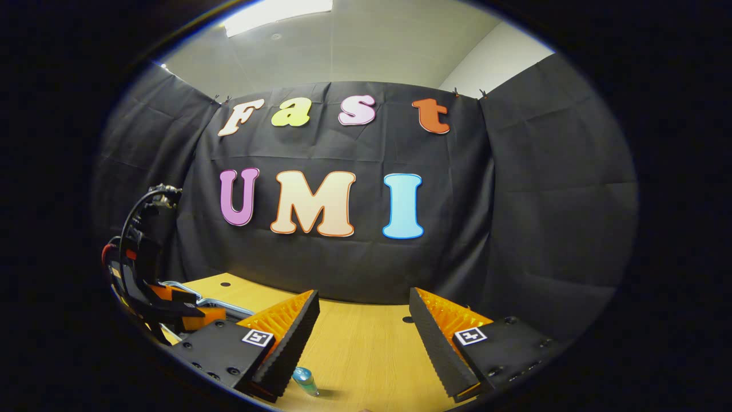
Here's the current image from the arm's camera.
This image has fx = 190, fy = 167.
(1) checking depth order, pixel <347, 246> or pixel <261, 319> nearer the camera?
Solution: pixel <261, 319>
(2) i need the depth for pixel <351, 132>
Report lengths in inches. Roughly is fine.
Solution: 33
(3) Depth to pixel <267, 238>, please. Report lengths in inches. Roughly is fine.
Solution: 30
